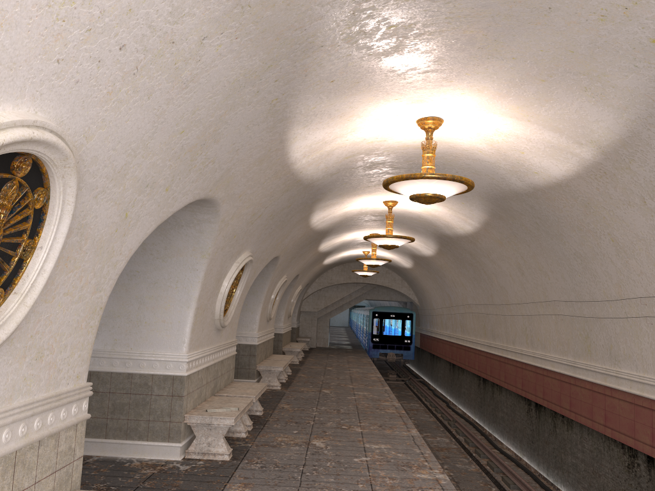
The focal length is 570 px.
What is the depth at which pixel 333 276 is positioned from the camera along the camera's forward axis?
83.4 feet

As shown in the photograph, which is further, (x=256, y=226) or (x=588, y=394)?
(x=588, y=394)

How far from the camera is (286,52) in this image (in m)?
3.94

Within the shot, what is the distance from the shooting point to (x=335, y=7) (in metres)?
3.65

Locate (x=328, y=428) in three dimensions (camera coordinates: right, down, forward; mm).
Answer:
(15, 2849, 8817)

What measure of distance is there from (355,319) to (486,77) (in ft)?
135

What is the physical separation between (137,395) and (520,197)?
5.74 metres

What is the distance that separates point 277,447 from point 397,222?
735cm

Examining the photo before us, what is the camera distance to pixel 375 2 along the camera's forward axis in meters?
3.75

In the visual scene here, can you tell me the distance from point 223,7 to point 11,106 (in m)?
1.24

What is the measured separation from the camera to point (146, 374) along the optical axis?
6.78 meters

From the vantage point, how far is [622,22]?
12.6 ft

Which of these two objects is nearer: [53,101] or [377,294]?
[53,101]

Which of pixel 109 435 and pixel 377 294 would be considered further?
pixel 377 294

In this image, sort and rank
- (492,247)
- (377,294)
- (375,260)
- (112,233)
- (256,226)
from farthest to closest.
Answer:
(377,294), (375,260), (492,247), (256,226), (112,233)

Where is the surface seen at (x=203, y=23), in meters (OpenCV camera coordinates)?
(-0.67, -1.20, 3.06)

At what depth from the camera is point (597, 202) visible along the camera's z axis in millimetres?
6586

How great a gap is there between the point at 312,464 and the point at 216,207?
10.8 ft

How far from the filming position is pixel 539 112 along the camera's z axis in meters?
5.57

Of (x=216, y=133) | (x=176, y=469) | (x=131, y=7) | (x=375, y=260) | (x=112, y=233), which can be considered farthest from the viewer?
(x=375, y=260)

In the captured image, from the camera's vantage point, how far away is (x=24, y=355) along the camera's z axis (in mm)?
3215

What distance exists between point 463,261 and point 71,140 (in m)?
12.1

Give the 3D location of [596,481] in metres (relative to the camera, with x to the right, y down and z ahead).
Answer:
(3.95, 3.47, 8.32)
